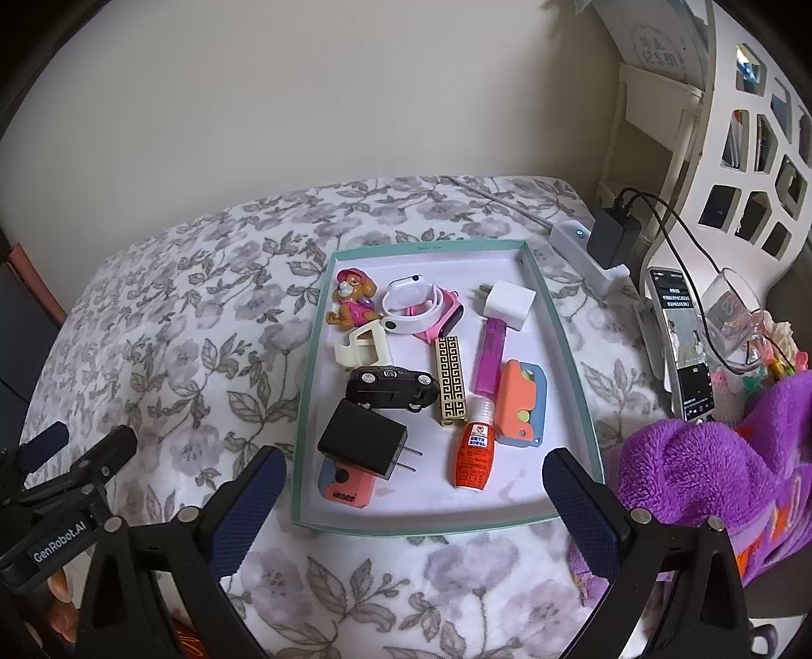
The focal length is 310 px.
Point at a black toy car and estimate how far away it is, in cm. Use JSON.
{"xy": [381, 388], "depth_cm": 23.1}
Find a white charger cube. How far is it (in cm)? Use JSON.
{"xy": [508, 303], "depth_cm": 28.4}
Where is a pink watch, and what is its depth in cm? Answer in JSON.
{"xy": [452, 307], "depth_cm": 29.4}
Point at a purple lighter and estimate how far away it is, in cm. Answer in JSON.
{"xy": [488, 369], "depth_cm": 26.7}
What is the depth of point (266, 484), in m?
0.088
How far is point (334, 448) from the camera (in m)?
0.197
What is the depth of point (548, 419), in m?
0.245
